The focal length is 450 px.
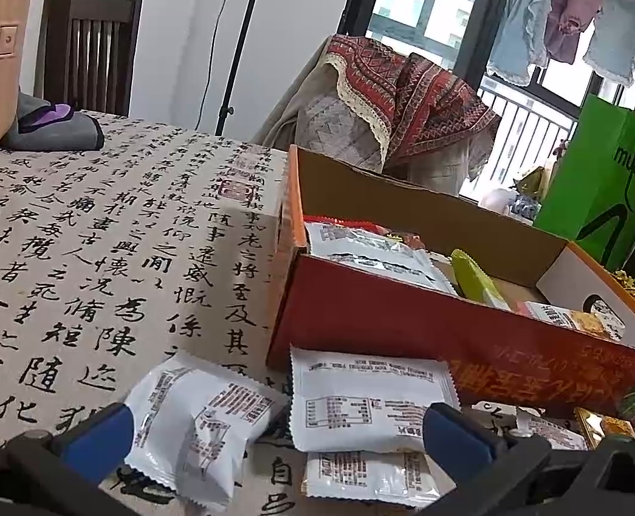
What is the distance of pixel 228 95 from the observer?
5.341 feet

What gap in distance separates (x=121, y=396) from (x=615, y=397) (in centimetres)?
31.5

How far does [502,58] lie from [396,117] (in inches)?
67.36

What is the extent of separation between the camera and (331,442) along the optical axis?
0.572 ft

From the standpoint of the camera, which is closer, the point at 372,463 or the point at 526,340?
the point at 372,463

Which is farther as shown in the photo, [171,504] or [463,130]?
[463,130]

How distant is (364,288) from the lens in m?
0.210

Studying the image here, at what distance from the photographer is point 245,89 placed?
1.656 m

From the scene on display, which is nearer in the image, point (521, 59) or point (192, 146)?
point (192, 146)

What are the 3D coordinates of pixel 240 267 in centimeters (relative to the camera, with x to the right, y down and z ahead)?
(-5.4, 0.7, 32.1)

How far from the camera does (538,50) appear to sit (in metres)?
2.262

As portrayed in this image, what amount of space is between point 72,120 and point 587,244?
0.749 metres

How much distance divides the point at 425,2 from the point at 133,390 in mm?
2949

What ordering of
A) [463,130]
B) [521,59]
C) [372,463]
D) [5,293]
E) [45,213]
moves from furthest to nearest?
1. [521,59]
2. [463,130]
3. [45,213]
4. [5,293]
5. [372,463]

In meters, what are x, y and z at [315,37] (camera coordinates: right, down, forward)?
(0.007, -0.906, 1.718)

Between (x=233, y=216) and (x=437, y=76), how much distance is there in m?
0.935

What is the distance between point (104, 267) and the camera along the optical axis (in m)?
0.267

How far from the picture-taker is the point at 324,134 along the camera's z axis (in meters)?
1.111

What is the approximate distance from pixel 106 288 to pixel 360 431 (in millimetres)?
169

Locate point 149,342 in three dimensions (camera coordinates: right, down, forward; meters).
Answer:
(-0.087, 0.043, 0.221)

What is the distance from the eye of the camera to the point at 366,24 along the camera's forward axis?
5.956 feet

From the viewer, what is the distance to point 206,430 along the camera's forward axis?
162mm

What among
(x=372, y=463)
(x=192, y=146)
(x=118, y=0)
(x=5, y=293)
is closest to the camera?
(x=372, y=463)
